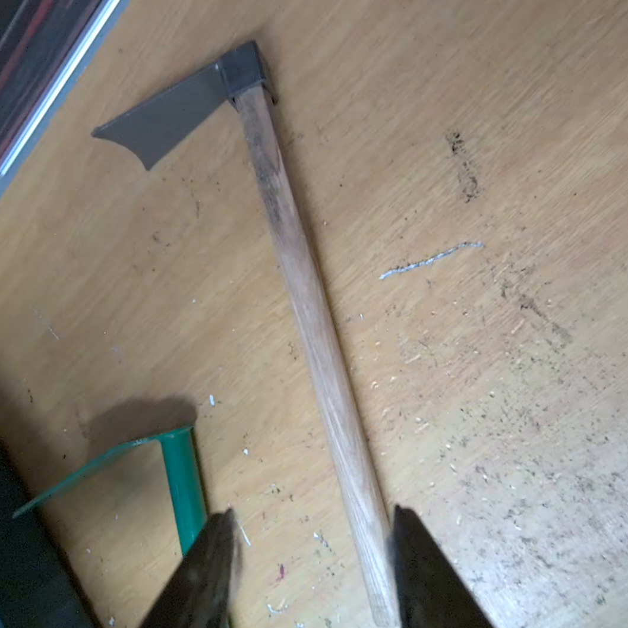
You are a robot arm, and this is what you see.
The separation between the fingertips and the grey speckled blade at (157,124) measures 29.3 cm.
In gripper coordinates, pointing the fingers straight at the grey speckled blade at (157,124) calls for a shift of 11.1 cm left and 6.8 cm up.
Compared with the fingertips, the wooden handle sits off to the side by 3.7 cm right.
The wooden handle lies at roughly 24.4 cm from the camera.
